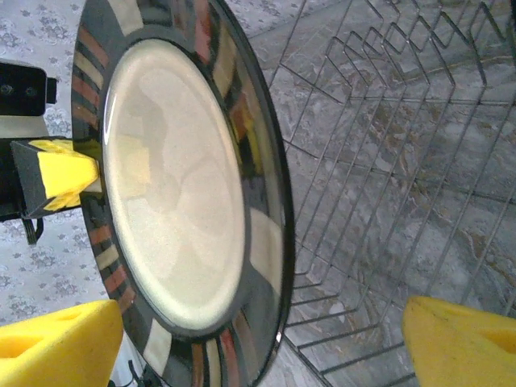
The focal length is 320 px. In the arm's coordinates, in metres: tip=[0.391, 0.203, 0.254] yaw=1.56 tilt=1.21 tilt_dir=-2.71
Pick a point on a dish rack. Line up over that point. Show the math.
Dish rack: pixel (393, 93)
Spot straight below the gripper: (508, 354)
Error right in the picture ≈ -0.009 m
Error up in the picture ≈ 0.278 m
Picture right, in the arm's axes = (cos(yaw), sin(yaw)) = (cos(1.56), sin(1.56)) = (0.011, 1.000)
Picture up, in the arm's axes = (-sin(yaw), cos(yaw)) = (-1.000, 0.011)
Move = error right × picture right + error up × picture up = -0.009 × (0.011, 1.000) + 0.278 × (-1.000, 0.011) = (-0.278, -0.006) m
Goal = tip + move = (0.391, 0.203) + (-0.278, -0.006) = (0.113, 0.197) m
Length of the move = √((-0.278)² + (-0.006)²) = 0.278 m
Lined up before moving (within 0.02 m)? 0.278 ≥ 0.02, so no
